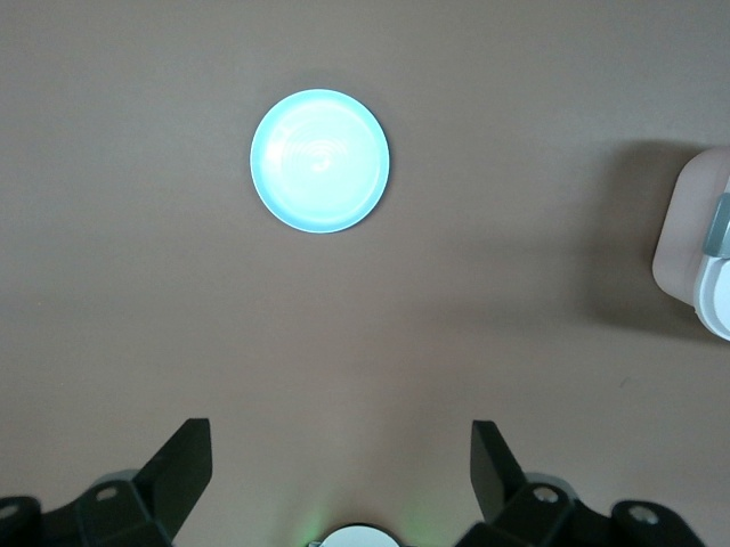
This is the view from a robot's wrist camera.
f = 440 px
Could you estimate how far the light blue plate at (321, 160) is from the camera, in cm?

Close to 59.0 cm.

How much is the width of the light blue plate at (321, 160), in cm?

My estimate is 18.4 cm.

